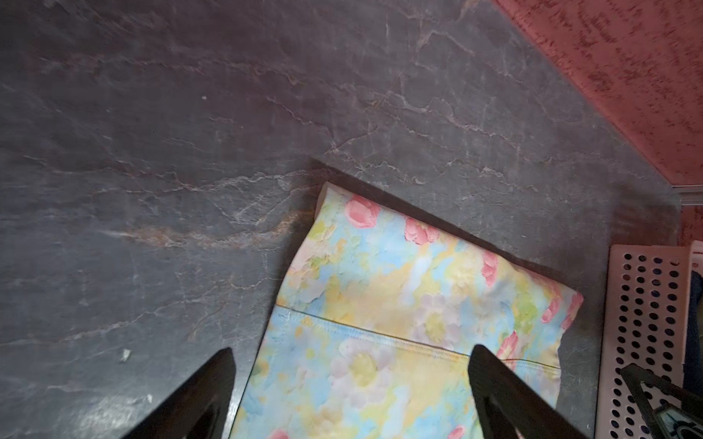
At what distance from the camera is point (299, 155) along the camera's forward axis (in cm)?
19.0

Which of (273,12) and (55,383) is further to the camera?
(273,12)

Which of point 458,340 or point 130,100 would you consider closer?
point 130,100

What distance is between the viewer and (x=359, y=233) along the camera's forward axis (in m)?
0.189

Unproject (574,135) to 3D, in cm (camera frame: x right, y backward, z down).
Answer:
(31.2, -35.5, -11.0)

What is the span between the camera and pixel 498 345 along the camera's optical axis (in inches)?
9.61

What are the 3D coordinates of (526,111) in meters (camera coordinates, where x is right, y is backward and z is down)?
(0.212, -0.307, -0.123)

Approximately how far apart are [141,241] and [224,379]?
108 millimetres

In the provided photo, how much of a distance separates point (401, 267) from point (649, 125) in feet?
1.756

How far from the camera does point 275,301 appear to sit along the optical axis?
7.40 inches

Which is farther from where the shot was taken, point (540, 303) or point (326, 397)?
point (540, 303)

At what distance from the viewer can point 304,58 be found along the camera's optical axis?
0.188 m

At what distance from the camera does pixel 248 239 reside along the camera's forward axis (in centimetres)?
17.7

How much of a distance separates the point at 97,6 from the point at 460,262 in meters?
0.300

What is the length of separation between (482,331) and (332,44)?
26.5cm

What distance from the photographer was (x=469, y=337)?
0.232 m

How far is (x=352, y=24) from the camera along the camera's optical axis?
20.4cm
